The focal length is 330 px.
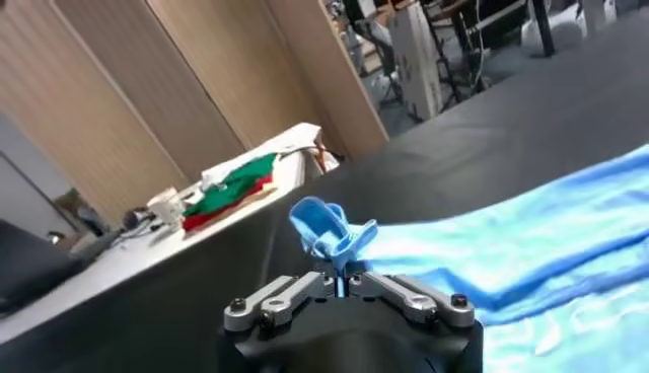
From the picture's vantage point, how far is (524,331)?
0.666ft

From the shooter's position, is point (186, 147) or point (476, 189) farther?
point (186, 147)

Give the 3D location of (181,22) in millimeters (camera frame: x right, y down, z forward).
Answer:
(-651, -744, 1494)

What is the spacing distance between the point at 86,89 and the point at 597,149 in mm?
2090

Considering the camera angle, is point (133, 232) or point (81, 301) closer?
point (81, 301)

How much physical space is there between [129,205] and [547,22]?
2.721 metres

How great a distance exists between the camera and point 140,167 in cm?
188.6

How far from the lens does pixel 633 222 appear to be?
0.743 feet

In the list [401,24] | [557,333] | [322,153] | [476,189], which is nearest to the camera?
[557,333]

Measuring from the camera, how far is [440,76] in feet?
7.866

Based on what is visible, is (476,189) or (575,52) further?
(575,52)

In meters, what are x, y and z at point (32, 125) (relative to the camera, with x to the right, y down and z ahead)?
(-1.442, -0.308, 1.628)

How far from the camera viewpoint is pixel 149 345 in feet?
1.453

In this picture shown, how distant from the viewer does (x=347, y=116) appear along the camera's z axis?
1688 millimetres

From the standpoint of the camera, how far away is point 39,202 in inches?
130.18

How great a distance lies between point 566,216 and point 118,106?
2059 millimetres

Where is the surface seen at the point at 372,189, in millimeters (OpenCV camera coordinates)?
(69, 2, 481)

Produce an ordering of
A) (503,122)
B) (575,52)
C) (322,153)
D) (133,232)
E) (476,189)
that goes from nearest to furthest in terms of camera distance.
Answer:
1. (476,189)
2. (503,122)
3. (575,52)
4. (133,232)
5. (322,153)

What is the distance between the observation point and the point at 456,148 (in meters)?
0.454

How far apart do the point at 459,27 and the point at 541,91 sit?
1806 mm

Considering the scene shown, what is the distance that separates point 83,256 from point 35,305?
0.165 m

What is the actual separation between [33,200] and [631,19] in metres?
4.379

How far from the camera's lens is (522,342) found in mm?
199
